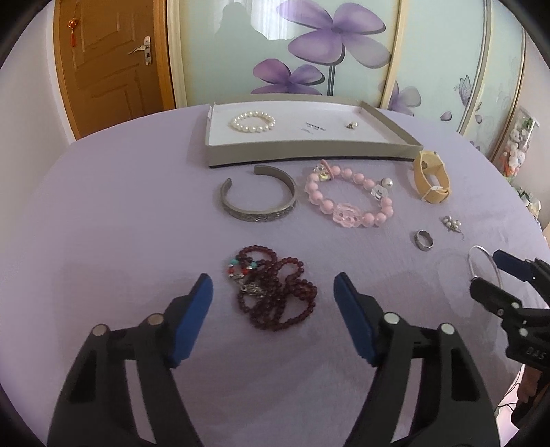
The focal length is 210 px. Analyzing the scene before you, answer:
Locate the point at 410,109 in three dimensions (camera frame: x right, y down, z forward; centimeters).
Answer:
(70.5, -59.2, 80.3)

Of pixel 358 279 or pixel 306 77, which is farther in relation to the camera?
pixel 306 77

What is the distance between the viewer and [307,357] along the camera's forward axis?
0.344 ft

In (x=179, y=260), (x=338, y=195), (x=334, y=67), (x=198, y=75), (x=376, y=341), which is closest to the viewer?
(x=376, y=341)

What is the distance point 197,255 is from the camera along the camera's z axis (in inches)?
5.78

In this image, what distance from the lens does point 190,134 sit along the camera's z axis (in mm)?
271

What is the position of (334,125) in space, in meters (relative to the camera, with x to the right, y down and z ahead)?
(0.097, -0.159, 0.305)

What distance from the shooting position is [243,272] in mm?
135

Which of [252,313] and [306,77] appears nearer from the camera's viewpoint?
[252,313]

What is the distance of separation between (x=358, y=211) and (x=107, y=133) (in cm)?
48.0

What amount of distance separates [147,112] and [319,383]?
1434 mm

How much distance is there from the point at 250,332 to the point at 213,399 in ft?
0.16

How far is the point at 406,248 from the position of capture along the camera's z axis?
15.8 centimetres

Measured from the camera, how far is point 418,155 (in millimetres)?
220

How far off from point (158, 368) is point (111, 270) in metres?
0.13

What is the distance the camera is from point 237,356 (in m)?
0.10

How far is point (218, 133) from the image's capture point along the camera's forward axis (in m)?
0.26

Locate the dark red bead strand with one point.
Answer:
(275, 292)
